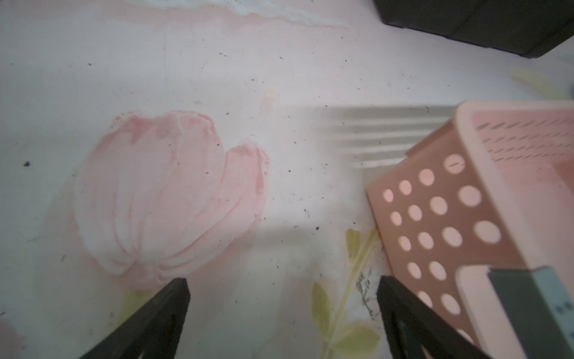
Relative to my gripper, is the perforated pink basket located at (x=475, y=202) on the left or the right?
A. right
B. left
A. right

